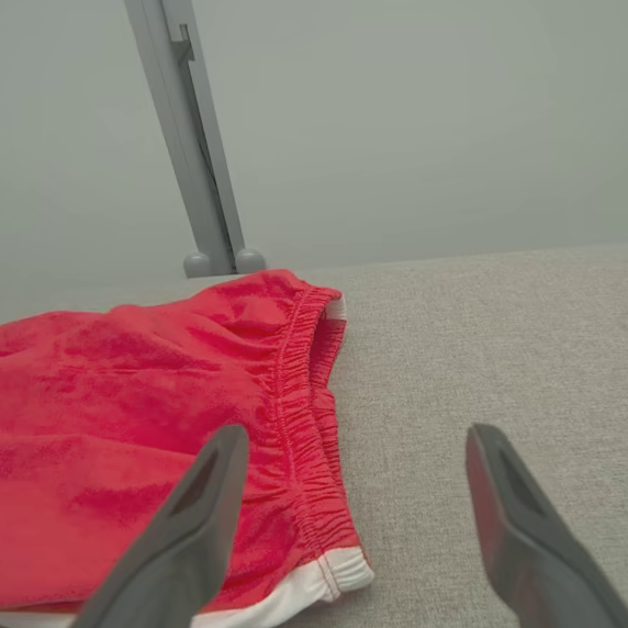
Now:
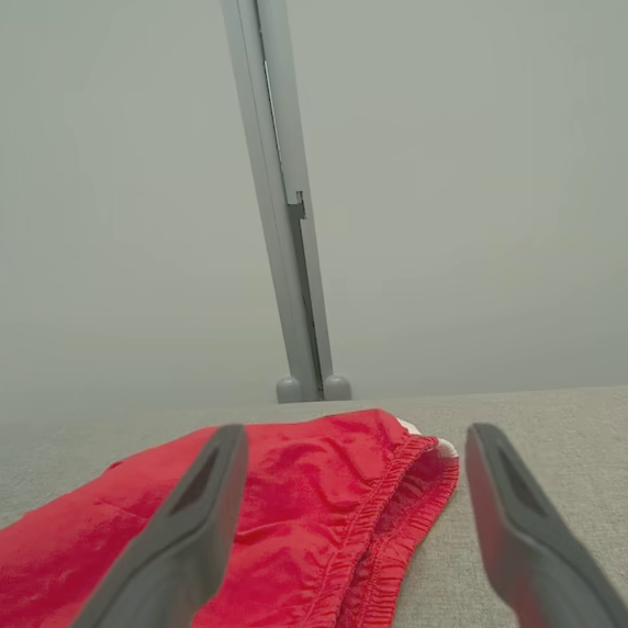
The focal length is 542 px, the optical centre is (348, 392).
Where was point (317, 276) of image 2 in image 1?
[216, 131]
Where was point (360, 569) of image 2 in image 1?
hidden
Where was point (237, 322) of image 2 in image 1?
[130, 189]
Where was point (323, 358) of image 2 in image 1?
[232, 230]
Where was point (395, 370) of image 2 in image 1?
[312, 241]
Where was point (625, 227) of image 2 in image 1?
[555, 72]
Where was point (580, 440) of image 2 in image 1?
[480, 308]
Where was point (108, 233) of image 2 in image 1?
out of view
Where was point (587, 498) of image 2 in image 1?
[477, 369]
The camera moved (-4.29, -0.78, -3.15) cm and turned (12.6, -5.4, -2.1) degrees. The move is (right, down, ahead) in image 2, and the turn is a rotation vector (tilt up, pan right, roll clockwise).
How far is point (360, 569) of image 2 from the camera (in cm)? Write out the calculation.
In image 1: hidden, so can't triangulate
Depth by eye ≈ 26.6 cm
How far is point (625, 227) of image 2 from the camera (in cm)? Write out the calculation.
In image 1: (555, 72)
Lens distortion: small
Corrected for the turn = (555, 72) rotated by (-12.6, 5.4, 2.1) degrees = (602, 215)
Shift in x = 602 - 625 = -23 px
Pixels from centre = 602 - 348 = 254 px
Depth = (focal length · move right - pixels from centre · move ahead) / shift = (542 · (-4.29) - 254 · (-3.15)) / (-23) = (-2325.18 - (-800.1)) / (-23) = -1525.08 / (-23) = 66.3 cm
